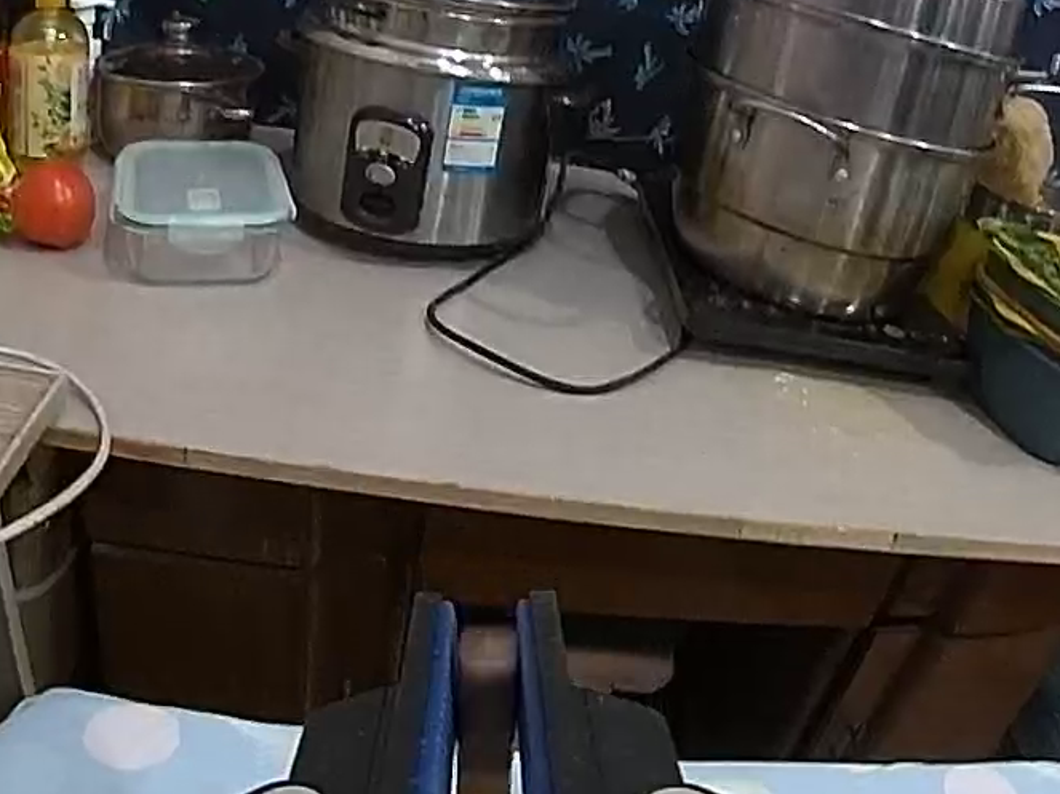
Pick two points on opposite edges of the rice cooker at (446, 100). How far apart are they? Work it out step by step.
Physical size ≈ 23.5 cm
Edges: (301, 88), (564, 110)
Apparent size = √((564 - 301)² + (110 - 88)²) = 264 px
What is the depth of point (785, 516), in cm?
63.5
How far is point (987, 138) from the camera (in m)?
0.765
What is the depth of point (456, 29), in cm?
79.0
